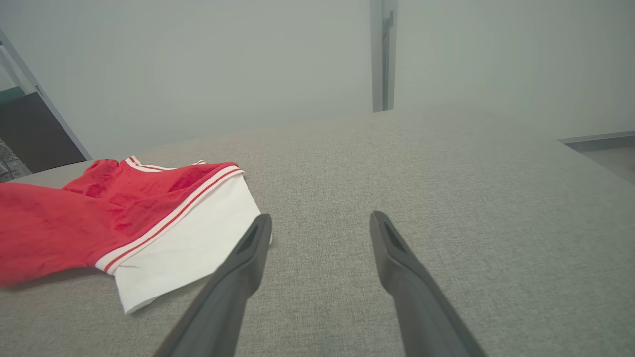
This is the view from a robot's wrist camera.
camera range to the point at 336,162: 29.3 cm
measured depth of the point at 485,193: 22.5 cm
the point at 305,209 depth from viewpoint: 23.3 cm
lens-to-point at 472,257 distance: 17.7 cm
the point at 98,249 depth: 20.5 cm
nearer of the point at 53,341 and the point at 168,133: the point at 53,341
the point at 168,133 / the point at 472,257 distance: 86.9 cm
